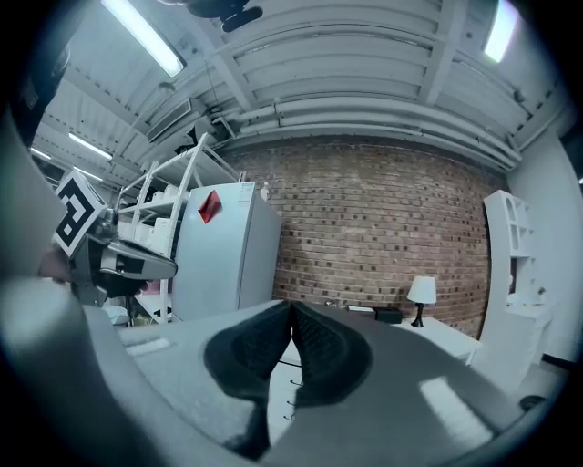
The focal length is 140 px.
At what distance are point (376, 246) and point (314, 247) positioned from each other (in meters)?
0.523

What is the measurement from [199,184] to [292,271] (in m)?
1.033

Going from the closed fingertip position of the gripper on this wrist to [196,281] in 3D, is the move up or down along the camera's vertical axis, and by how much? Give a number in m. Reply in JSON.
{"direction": "down", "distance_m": 0.214}

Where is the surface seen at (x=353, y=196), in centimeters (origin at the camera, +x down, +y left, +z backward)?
(-32.6, -55.0, -116.2)

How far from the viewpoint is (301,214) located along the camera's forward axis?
1246mm

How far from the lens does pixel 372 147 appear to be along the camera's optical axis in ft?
3.956

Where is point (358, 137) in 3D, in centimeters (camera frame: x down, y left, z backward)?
(-105.5, -72.5, -126.3)

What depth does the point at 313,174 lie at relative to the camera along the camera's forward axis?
50.93 inches

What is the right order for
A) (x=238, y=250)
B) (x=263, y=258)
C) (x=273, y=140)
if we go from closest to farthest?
(x=238, y=250), (x=263, y=258), (x=273, y=140)

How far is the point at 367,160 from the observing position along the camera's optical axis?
3.913ft

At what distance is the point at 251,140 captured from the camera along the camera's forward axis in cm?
157.7

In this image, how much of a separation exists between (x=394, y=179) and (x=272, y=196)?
1213 mm

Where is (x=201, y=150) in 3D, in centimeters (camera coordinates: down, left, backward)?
(-66.3, 72.8, -89.0)

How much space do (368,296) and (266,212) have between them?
1.021 m

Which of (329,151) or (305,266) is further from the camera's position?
(329,151)

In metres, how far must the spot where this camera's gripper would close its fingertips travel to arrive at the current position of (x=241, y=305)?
0.671

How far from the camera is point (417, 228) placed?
0.974 metres

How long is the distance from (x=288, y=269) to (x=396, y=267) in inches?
36.38

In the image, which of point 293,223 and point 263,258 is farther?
point 293,223

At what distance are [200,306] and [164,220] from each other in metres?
0.697

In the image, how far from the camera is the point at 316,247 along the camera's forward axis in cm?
116.0

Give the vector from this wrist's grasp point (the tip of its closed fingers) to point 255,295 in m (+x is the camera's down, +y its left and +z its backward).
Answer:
(0.340, 0.225, -0.694)

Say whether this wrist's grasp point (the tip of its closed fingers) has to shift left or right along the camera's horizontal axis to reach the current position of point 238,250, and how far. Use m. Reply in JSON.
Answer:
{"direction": "left", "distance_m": 0.251}

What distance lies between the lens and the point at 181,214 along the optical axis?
0.887 metres

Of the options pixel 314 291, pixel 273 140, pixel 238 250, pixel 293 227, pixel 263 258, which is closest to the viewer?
pixel 238 250

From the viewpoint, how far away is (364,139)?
4.073 feet

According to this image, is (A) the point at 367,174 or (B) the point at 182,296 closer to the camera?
(B) the point at 182,296
